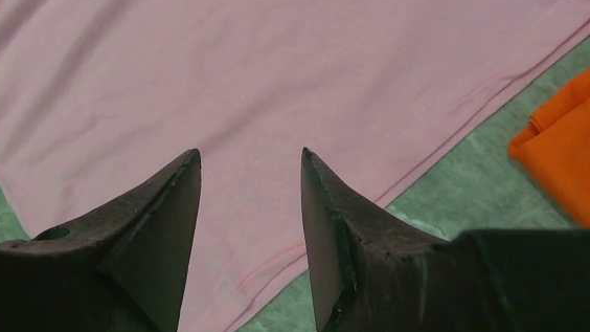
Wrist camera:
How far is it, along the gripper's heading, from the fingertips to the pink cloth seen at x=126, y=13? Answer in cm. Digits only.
19.5

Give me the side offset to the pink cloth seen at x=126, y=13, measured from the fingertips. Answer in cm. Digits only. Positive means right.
-11.0

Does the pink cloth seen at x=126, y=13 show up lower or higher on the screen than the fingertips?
higher

